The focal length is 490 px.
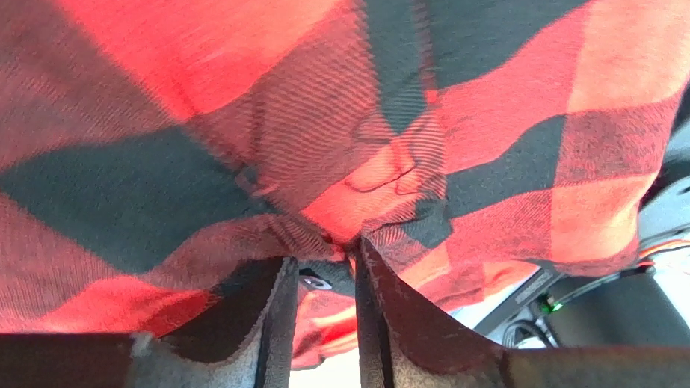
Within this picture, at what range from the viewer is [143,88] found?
0.091m

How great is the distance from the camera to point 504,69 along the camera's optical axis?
120mm

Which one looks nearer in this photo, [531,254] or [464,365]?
[464,365]

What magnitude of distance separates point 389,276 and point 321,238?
0.037m

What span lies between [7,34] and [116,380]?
72mm

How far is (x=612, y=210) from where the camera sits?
17.8 centimetres

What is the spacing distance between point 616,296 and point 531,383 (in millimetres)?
248

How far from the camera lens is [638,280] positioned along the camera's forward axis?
0.815 feet

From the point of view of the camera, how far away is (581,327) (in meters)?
0.248

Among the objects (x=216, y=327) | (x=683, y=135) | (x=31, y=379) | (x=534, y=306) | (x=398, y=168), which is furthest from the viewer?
(x=534, y=306)

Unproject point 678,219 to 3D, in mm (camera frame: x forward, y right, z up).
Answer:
(246, 166, -13)

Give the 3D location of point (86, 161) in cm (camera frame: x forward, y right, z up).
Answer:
(9.6, -5.2, 0.6)

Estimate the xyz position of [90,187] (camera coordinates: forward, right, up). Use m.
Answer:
(0.100, -0.053, 0.001)

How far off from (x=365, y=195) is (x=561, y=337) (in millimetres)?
185

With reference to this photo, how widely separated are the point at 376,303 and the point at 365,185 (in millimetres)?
42

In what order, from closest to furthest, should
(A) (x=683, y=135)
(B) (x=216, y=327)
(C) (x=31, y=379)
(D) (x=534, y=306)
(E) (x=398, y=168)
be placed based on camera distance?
(C) (x=31, y=379) < (B) (x=216, y=327) < (E) (x=398, y=168) < (A) (x=683, y=135) < (D) (x=534, y=306)

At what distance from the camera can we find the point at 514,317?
1.011 ft

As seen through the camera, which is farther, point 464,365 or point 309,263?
point 309,263

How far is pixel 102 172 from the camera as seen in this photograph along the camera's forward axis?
99 millimetres

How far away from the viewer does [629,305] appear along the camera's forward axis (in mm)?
240

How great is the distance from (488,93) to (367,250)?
0.167 ft

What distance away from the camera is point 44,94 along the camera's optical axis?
0.276 feet

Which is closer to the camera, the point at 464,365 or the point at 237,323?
the point at 464,365
